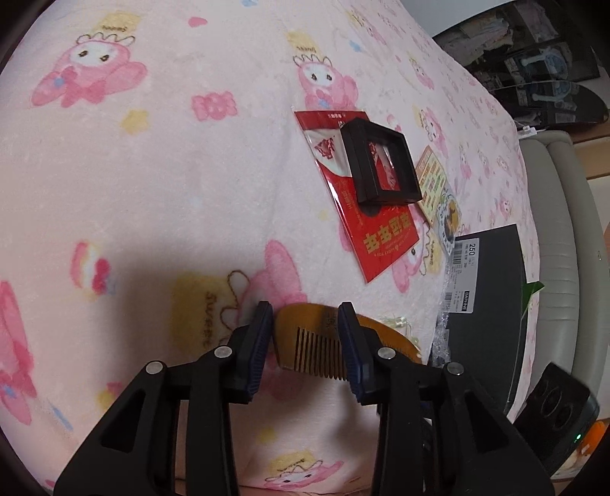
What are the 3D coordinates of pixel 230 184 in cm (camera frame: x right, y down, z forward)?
(-3.9, -3.4, 11.8)

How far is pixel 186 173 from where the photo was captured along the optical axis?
10.4cm

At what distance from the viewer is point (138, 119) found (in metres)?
0.09

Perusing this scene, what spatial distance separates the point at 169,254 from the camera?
0.10 meters

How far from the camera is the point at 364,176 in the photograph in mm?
161

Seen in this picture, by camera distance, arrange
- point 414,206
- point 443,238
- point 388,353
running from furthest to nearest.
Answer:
point 443,238, point 414,206, point 388,353

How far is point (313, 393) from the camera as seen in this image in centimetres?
13.8

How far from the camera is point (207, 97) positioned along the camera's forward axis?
0.11 m

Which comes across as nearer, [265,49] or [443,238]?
[265,49]

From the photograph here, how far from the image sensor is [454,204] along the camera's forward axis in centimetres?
27.8

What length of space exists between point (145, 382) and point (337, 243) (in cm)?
13.5

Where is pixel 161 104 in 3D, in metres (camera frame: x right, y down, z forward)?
(-0.079, -0.081, 0.095)

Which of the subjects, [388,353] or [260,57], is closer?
[388,353]

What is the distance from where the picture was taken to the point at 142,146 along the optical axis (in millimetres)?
90

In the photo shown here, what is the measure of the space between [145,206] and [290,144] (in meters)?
0.10

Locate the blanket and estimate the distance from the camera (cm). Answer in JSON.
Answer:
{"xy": [153, 191], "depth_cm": 9.4}

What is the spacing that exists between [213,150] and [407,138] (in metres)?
0.21
